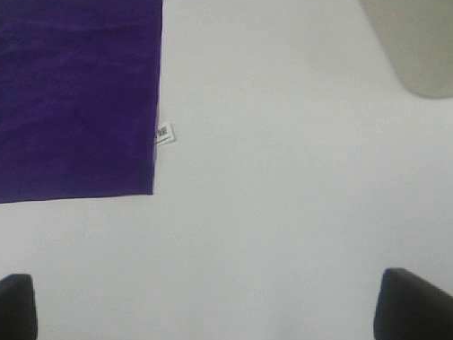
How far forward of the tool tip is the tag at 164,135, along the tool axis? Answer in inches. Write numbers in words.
thirteen inches
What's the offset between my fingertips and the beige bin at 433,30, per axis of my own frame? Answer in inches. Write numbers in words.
eight inches to the right, then two inches up, then twelve inches forward
